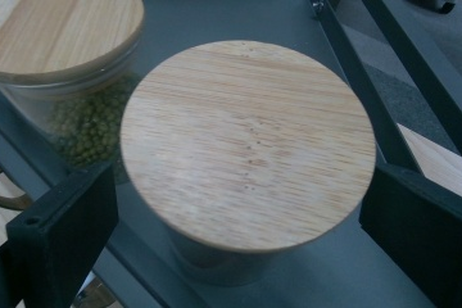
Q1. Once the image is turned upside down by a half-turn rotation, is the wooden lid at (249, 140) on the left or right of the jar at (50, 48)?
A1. left

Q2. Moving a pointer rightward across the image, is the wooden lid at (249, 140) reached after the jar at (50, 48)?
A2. yes

